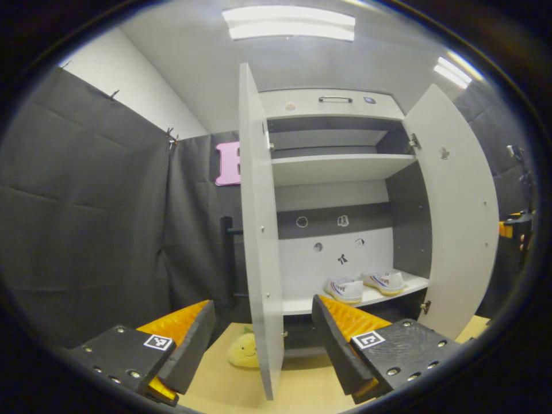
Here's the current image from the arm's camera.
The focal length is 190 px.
Q: So how far away from us is point [295, 310] in this picture? Answer in a sentence.
A: The distance from the camera to point [295, 310] is 46.1 centimeters.
Q: Find the distance between the shoe cabinet near [337, 167] and the camera. Answer in a sentence.
A: In this image, the depth of the shoe cabinet near [337, 167] is roughly 60.3 centimeters.
Q: closest to cam between point [296, 292] and point [345, 221]? Answer in a sentence.
A: Between point [296, 292] and point [345, 221], the one more in the foreground is point [296, 292].
Q: What's the 3D distance the shoe cabinet near [337, 167] to point [295, 310]? Answer in a sentence.
A: The estimated distance from point [295, 310] to the shoe cabinet near [337, 167] is 54.1 centimeters.
Q: What's the depth of point [255, 241] in this frame? Answer in a sentence.
A: The camera sees point [255, 241] at a depth of 19.4 centimeters.
Q: What distance is there between point [399, 223] and point [255, 241]? Answer in a sentence.
A: Taking depth into account, point [399, 223] and point [255, 241] are 74.7 centimeters apart.
Q: Along the viewing direction, how far away is point [199, 150]? Answer in a sentence.
A: Along the camera's viewing axis, point [199, 150] is 125.8 centimeters out.
Q: Distance between point [345, 221] and point [296, 292] please
Tell me briefly.
A: Straight-line distance, point [345, 221] to point [296, 292]: 39.8 centimeters.
